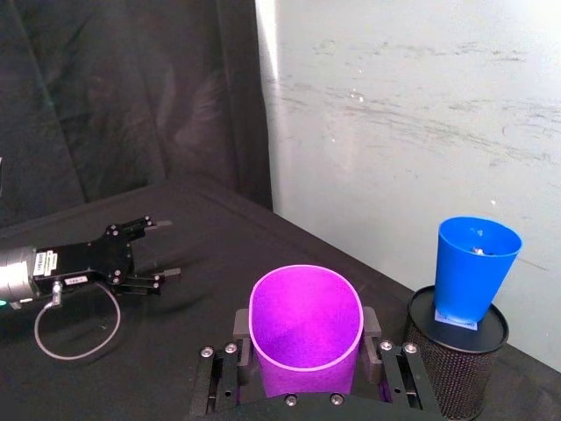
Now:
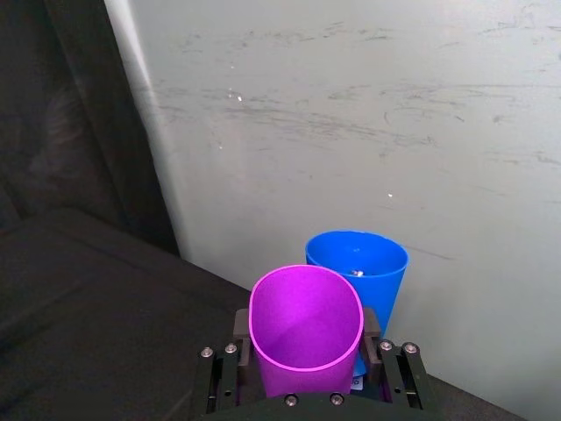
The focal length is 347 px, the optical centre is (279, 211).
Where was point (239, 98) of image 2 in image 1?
[361, 99]
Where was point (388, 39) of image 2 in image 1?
[521, 61]
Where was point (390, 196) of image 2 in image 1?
[493, 202]
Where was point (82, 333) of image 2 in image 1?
[230, 268]
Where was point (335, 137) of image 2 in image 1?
[448, 143]
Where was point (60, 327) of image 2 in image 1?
[212, 261]
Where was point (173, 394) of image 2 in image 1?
hidden
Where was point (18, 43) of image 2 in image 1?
[193, 39]
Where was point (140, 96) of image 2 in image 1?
[266, 87]
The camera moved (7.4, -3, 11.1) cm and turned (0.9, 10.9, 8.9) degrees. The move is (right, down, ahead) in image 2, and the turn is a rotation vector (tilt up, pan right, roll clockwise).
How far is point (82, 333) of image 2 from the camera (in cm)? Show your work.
Same point in image 1: (230, 268)
Lens distortion: small
Corrected for the turn = (230, 268) rotated by (-0.9, -10.9, -8.9) degrees = (171, 289)
Parallax in x = 171 - 82 = 89 px
Pixels from centre = 171 - 279 = -108 px
Depth = (focal length * move right - pixels from centre * move ahead) / parallax = (347 * 7.4 - (-108) * 11.1) / 89 = (2567.8 - (-1198.8)) / 89 = 3766.6 / 89 = 42.3 cm
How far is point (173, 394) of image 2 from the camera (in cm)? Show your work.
Same point in image 1: hidden, so can't triangulate
Depth by eye: about 33.6 cm
